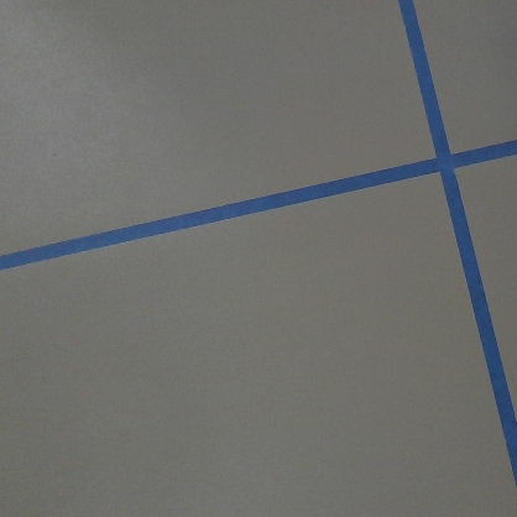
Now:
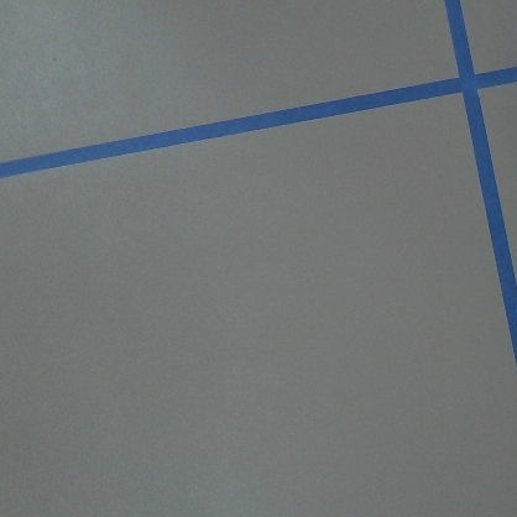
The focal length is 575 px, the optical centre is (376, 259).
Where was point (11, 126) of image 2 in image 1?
[15, 219]
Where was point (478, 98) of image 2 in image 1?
[454, 176]
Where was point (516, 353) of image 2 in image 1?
[503, 421]
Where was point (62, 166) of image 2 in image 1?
[63, 256]
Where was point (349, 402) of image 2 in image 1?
[343, 475]
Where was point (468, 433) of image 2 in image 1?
[459, 502]
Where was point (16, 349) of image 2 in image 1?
[22, 434]
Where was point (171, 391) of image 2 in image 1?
[171, 470]
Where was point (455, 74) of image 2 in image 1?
[433, 156]
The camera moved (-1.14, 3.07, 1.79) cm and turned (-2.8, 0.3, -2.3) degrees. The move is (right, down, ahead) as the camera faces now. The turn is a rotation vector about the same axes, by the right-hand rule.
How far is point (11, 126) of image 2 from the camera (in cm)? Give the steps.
In image 1: (15, 219)
Lens distortion: small
Corrected for the turn = (15, 219) rotated by (2.8, -0.3, 2.3) degrees = (11, 176)
Shift in y = 176 - 126 = 50 px
Pixels from centre = 176 - 259 = -83 px
Depth = (focal length * move down - pixels from centre * move ahead) / shift = (575 * 3.07 - (-83) * 1.79) / 50 = (1765.25 - (-148.57)) / 50 = 1913.82 / 50 = 38.3 cm
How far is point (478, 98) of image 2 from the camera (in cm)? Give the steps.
In image 1: (454, 176)
Lens distortion: small
Corrected for the turn = (454, 176) rotated by (2.8, -0.3, 2.3) degrees = (455, 150)
Shift in y = 150 - 98 = 52 px
Pixels from centre = 150 - 259 = -109 px
Depth = (focal length * move down - pixels from centre * move ahead) / shift = (575 * 3.07 - (-109) * 1.79) / 52 = (1765.25 - (-195.11)) / 52 = 1960.36 / 52 = 37.7 cm
